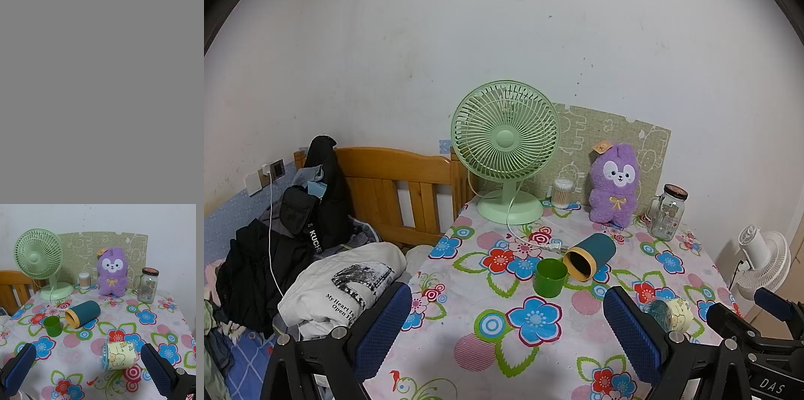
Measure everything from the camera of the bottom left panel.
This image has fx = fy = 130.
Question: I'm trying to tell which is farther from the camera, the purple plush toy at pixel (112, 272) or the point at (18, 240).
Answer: Farther: the purple plush toy at pixel (112, 272)

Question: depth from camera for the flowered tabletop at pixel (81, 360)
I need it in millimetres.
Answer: The camera is 286 millimetres from the flowered tabletop at pixel (81, 360).

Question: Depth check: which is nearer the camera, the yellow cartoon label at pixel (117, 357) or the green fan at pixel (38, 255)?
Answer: I'd say the yellow cartoon label.

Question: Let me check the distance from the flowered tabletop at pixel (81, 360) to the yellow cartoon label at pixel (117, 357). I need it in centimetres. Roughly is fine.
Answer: Around 10 centimetres.

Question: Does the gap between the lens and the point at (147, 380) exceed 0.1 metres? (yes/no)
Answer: Yes

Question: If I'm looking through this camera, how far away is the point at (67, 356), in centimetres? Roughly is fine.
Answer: I'd estimate 30 centimetres.

